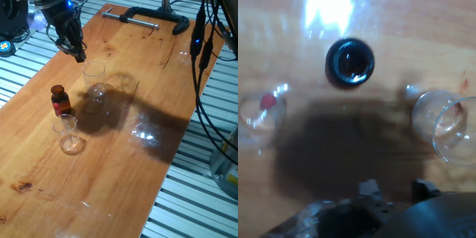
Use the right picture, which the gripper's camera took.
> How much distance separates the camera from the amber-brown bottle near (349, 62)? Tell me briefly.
Approximately 30.7cm.
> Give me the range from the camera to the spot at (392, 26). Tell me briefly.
39.7cm from the camera.
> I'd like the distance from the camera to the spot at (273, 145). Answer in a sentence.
That's 41.8cm.
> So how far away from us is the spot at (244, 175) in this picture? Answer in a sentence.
I'd estimate 42.5cm.
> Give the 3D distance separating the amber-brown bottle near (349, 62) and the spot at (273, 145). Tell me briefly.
Close to 18.4cm.
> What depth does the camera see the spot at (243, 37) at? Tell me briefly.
Depth: 38.3cm.
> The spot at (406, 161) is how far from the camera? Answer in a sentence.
It's about 44.3cm away.
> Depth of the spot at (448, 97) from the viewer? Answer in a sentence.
The spot at (448, 97) sits about 37.4cm away.
